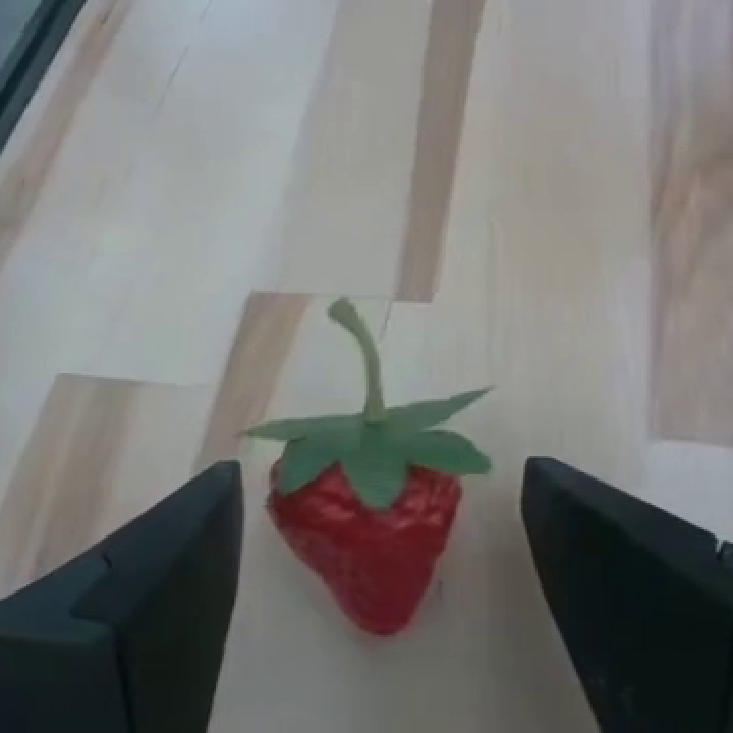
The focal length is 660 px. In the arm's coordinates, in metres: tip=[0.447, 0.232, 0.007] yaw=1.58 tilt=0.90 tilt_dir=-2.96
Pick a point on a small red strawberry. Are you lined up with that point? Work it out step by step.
Small red strawberry: pixel (367, 526)
Where the gripper would land if it went straight down: (386, 482)
Gap right in the image ≈ -0.002 m
Gap up in the image ≈ -0.010 m
Image right, in the arm's axes = (cos(yaw), sin(yaw)) = (cos(1.58), sin(1.58)) = (-0.009, 1.000)
Image up, in the arm's axes = (-sin(yaw), cos(yaw)) = (-1.000, -0.009)
Move = gap right · image right + gap up · image up = -0.002 · (-0.009, 1.000) + (-0.010) · (-1.000, -0.009) = (0.010, -0.002) m
Goal = tip + move = (0.447, 0.232) + (0.010, -0.002) = (0.457, 0.230) m
Length of the move = √(0.010² + (-0.002)²) = 0.010 m
Lined up (within 0.02 m)? 0.010 < 0.02, so yes
